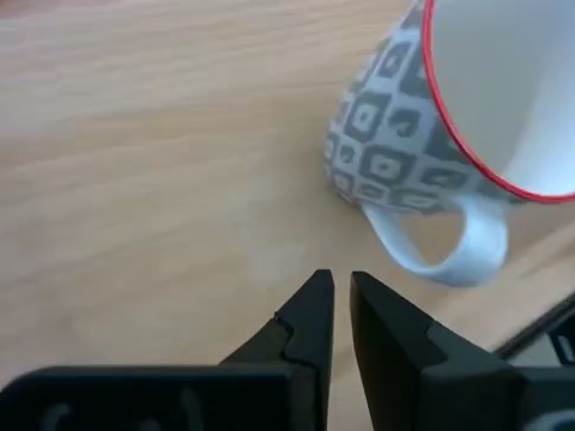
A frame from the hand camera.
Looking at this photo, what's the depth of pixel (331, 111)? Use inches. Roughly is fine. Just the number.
8

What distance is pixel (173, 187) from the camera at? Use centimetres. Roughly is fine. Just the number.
18

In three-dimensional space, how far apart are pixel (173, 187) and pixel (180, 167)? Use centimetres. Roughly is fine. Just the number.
1

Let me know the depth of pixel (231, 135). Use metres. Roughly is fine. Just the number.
0.19

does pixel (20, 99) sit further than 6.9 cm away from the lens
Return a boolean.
True

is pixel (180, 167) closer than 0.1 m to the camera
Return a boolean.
False

